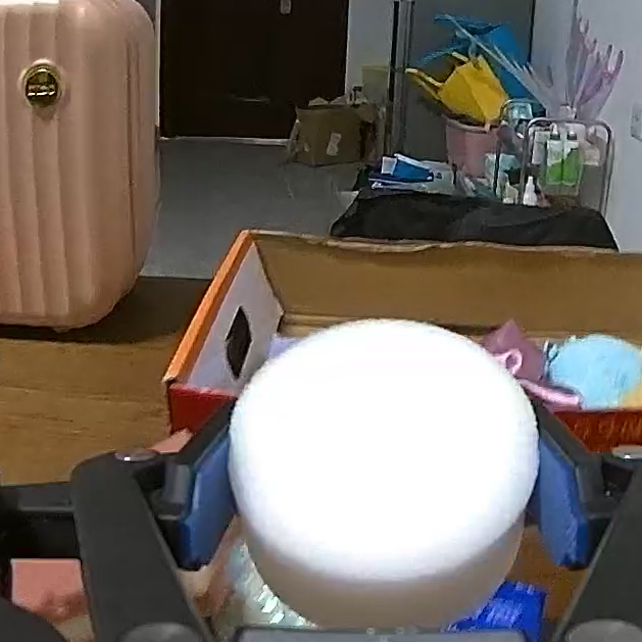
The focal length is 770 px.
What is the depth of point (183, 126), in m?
4.826
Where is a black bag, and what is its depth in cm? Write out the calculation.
Pixel: (393, 216)
Opposite edges: (344, 213), (608, 225)
Span in the image = sqrt((608 - 344)**2 + (225 - 213)**2) = 264 px
Physical span ~ 45.0 cm
Distance = focal length * physical span / span in the image = 770 * 45.0 / 264 = 131.2 cm
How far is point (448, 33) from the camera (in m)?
2.881
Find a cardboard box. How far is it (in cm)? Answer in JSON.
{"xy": [275, 285], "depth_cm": 54.8}
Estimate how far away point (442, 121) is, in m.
2.991
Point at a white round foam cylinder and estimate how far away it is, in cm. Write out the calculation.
Pixel: (382, 442)
Opposite edges: (230, 474), (536, 474)
Span in the image = 536 - 230 = 306 px
Physical span ~ 5.2 cm
Distance = focal length * physical span / span in the image = 770 * 5.2 / 306 = 13.1 cm
